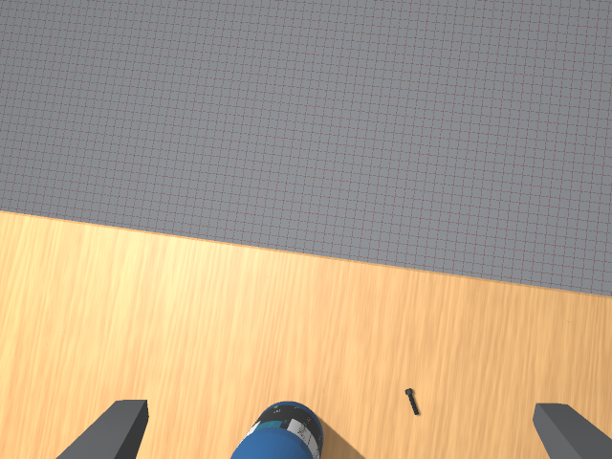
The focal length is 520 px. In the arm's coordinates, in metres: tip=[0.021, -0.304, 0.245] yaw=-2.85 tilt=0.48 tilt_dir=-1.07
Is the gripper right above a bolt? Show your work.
Bolt: at (411, 400)
Going straight down, the gripper lands at: (353, 318)
Error right in the picture ≈ 0.048 m
Error up in the picture ≈ -0.066 m
Picture right, in the arm's axes = (cos(yaw), sin(yaw)) = (cos(-2.85), sin(-2.85)) = (-0.958, -0.287)
Picture up, in the arm's axes = (-sin(yaw), cos(yaw)) = (0.287, -0.958)
Move = error right × picture right + error up × picture up = 0.048 × (-0.958, -0.287) + (-0.066) × (0.287, -0.958) = (-0.065, 0.049) m
Goal = tip + move = (0.021, -0.304) + (-0.065, 0.049) = (-0.044, -0.255) m
Distance to move = √((-0.065)² + 0.049²) = 0.081 m
Lined up (within 0.02 m)? 0.081 ≥ 0.02, so no
